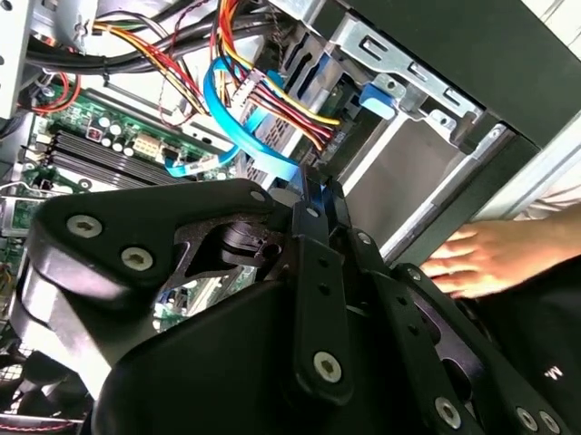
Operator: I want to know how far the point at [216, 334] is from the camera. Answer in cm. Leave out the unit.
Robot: 6.9
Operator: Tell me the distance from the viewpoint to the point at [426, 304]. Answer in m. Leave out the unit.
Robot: 0.111
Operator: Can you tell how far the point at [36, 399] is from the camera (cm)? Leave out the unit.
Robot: 31.0
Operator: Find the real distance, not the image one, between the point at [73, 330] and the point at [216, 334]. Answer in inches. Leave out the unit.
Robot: 1.1
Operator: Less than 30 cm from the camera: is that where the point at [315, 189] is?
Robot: Yes.
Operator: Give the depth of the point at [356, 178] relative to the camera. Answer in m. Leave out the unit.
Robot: 0.195
